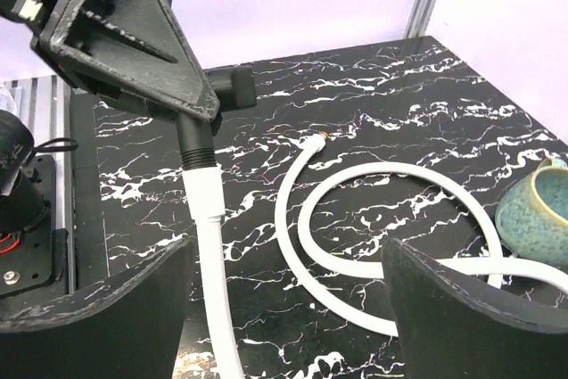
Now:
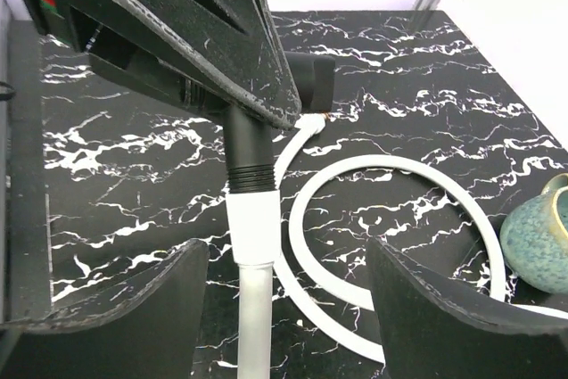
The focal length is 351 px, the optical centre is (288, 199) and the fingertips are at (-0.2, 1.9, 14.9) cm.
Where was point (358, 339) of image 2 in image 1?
[366, 316]
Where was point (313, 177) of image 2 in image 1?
[317, 186]
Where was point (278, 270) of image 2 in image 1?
[291, 264]
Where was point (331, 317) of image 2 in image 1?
[340, 300]
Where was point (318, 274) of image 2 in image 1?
[326, 264]
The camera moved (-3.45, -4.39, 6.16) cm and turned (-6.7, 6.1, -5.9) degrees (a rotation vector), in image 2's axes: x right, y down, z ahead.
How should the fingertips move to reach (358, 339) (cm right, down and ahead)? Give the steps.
Match in image 1: (366, 316)
Lens distortion: small
Without the rotation = (366, 316) rotated by (6.7, -6.1, 5.9) degrees = (316, 276)
Parallax in y = 276 - 339 = -63 px
Pixels from centre = 276 - 199 = 77 px
Depth = (focal length × move down - pixels from centre × move ahead) / parallax = (351 × (-4.39) - 77 × 6.16) / (-63) = (-1540.89 - 474.32) / (-63) = -2015.21 / (-63) = 32.0 cm
Right of the camera ≈ 6.4 cm
Down from the camera ≈ 12.9 cm
Offset = (right, down, depth) - fingertips = (6.4, 12.9, 32.0) - (-0.2, 1.9, 14.9) = (6.6, 11.0, 17.1) cm
If I closed now, would that point be between the fingertips? no
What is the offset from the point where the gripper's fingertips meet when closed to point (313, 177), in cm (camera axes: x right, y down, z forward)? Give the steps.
Match in image 1: (317, 186)
Lens distortion: small
Without the rotation = (317, 186) rotated by (6.7, -6.1, 5.9) degrees = (283, 146)
Parallax in y = 146 - 177 = -31 px
Pixels from centre = 146 - 199 = -53 px
Depth = (focal length × move down - pixels from centre × move ahead) / parallax = (351 × (-4.39) - (-53) × 6.16) / (-31) = (-1540.89 - (-326.48)) / (-31) = -1214.41 / (-31) = 39.2 cm
Right of the camera = (x - centre x) × depth / focal length = (313 - 288) × 39.2 / 351 = 2.8 cm
Down from the camera = (y - centre y) × depth / focal length = (177 - 199) × 39.2 / 351 = -2.5 cm
Offset = (right, down, depth) - fingertips = (2.8, -2.5, 39.2) - (-0.2, 1.9, 14.9) = (3.0, -4.4, 24.3) cm
If I closed now, would that point be between the fingertips? no
